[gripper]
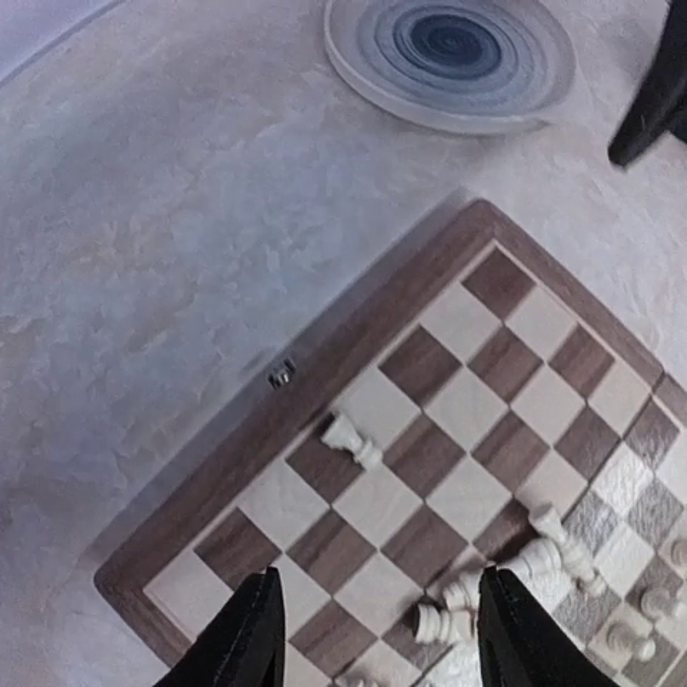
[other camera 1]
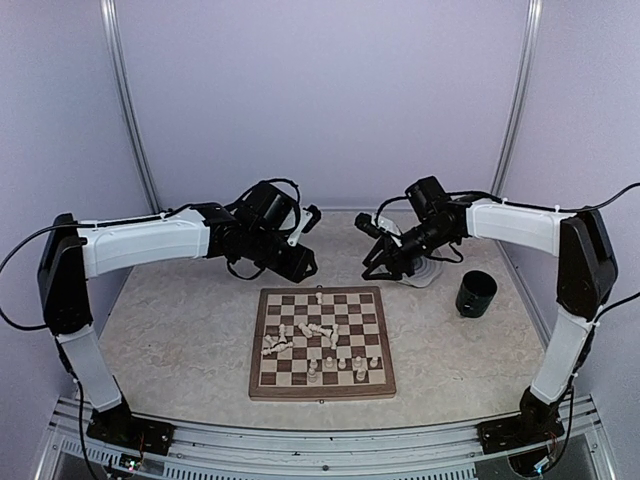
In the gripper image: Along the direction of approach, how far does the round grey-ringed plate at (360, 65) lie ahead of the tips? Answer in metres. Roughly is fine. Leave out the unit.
0.29
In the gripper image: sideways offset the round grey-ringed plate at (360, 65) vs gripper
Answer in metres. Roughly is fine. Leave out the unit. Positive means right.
-0.01
